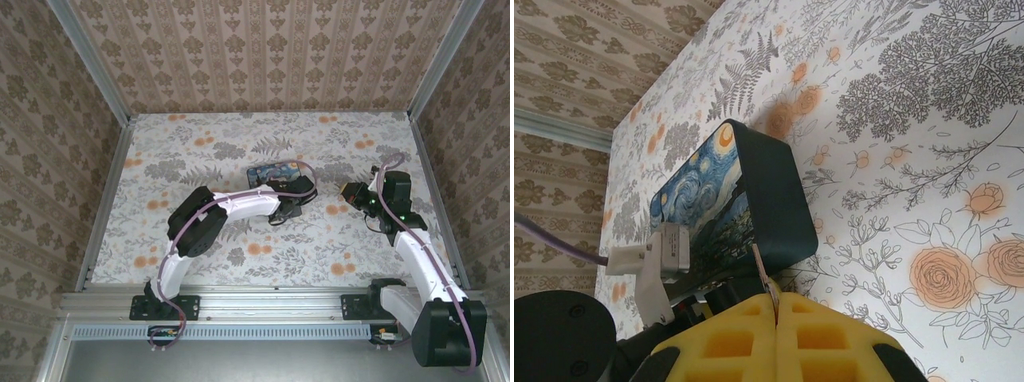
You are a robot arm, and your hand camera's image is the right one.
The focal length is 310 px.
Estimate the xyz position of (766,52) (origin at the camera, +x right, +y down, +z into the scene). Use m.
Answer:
(-0.006, -0.172, 0.385)

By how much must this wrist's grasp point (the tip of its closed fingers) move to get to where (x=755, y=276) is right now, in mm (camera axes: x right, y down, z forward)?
(-16, 40, 182)

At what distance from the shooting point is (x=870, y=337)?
0.065 meters

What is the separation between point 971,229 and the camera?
19.1cm

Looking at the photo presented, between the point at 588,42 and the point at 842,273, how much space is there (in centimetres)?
62.9

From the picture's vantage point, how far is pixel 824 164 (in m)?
0.287

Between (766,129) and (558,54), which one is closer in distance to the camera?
(766,129)

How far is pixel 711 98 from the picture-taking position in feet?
1.533

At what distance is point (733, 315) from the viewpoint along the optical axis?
77 millimetres

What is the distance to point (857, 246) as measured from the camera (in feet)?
0.807

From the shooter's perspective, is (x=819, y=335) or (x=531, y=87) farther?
(x=531, y=87)

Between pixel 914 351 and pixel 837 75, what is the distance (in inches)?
9.29

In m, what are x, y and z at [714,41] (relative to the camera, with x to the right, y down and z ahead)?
(-0.091, -0.239, 0.495)

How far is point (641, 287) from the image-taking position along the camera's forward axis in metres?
0.239

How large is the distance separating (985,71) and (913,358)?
19.3 cm

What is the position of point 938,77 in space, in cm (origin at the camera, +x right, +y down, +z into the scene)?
(12.1, -8.2, 22.3)

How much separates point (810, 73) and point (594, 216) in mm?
756

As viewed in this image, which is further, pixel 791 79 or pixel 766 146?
pixel 791 79

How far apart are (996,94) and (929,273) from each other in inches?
4.80

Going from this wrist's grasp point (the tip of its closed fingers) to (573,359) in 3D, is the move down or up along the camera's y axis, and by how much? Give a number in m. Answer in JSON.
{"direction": "down", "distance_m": 0.034}

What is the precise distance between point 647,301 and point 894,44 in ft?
0.929

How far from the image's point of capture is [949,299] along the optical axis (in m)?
0.193

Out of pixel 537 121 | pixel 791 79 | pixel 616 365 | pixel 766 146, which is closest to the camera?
pixel 616 365

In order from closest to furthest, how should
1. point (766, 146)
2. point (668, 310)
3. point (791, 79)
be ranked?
point (668, 310)
point (766, 146)
point (791, 79)

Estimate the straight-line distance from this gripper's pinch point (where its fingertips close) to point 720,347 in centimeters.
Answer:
2.5

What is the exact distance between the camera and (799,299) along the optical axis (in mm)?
85

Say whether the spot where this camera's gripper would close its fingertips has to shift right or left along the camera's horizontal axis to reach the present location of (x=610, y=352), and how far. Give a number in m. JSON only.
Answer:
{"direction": "left", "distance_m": 0.071}
